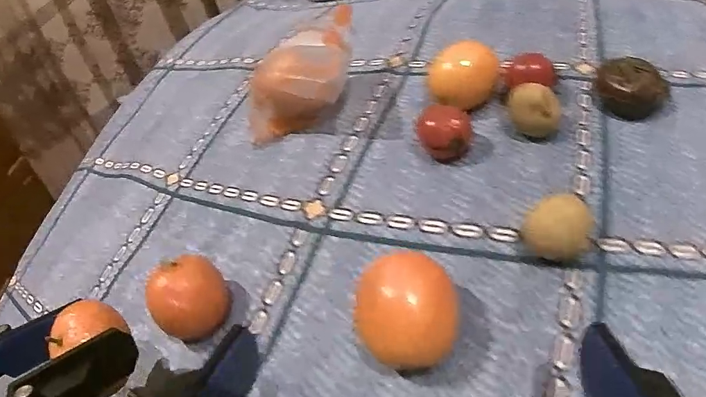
Can you estimate how wide the orange fruit seen at column 408, row 310 actually is?
a) 36 mm
b) 52 mm
a) 36 mm
Say which is nearer to the lens: the orange fruit seen at column 408, row 310 or the dark round fruit seen at column 632, row 88.
a) the orange fruit
b) the dark round fruit
a) the orange fruit
the lone greenish-yellow fruit seen at column 557, row 227 or the yellow-orange fruit seen at column 463, row 74 nearer to camera
a) the lone greenish-yellow fruit
b) the yellow-orange fruit
a) the lone greenish-yellow fruit
